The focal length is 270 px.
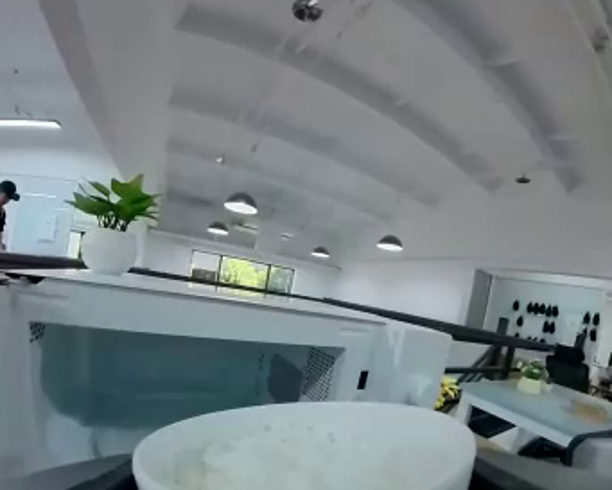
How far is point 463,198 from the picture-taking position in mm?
5192

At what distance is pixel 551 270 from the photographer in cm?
363.9

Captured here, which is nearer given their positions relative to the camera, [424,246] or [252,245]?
[424,246]

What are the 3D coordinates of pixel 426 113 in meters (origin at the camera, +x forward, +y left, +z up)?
(3.608, -1.605, 1.856)

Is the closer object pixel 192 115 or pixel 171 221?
pixel 192 115

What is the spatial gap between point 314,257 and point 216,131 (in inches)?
146.44

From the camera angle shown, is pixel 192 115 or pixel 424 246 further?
pixel 424 246

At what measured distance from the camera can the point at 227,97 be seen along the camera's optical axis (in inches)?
149.96

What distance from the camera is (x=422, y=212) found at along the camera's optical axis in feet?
19.31

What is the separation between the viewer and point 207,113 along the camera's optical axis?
13.110ft

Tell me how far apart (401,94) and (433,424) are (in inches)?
160.49

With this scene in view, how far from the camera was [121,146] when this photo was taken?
8.961ft

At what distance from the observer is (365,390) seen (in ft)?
0.89

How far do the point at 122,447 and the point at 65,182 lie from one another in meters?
5.25

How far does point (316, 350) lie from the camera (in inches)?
12.22

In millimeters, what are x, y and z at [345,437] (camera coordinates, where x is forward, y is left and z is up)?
(80, -15, -67)

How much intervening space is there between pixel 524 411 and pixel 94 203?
1.38 m

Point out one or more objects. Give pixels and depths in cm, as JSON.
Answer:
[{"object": "bowl", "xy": [306, 483], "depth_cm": 6.2}]
